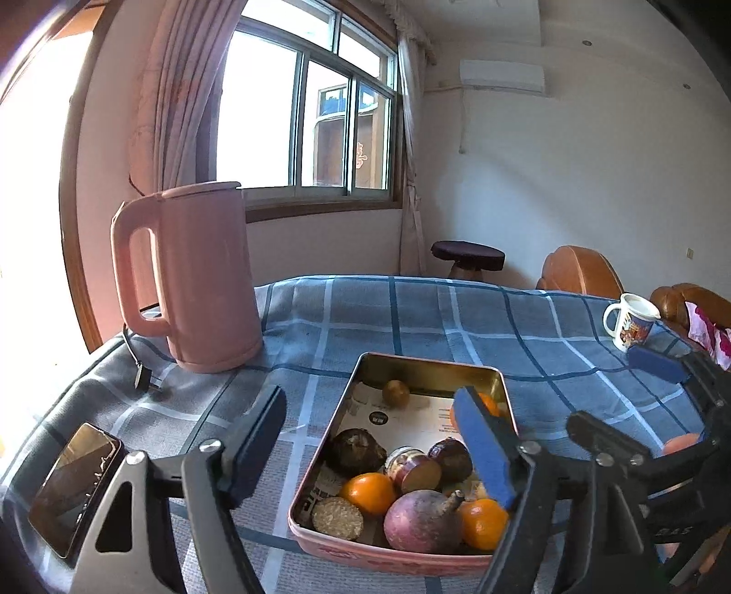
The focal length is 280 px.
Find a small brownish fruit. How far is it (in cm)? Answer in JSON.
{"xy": [395, 393], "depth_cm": 27.0}
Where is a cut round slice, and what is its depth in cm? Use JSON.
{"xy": [337, 519], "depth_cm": 13.5}
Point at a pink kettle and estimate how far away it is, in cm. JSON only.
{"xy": [201, 279], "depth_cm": 27.6}
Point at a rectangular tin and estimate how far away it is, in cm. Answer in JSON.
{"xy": [315, 466], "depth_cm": 17.0}
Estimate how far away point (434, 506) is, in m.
0.133
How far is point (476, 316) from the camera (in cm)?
43.8
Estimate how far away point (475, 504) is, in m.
0.149
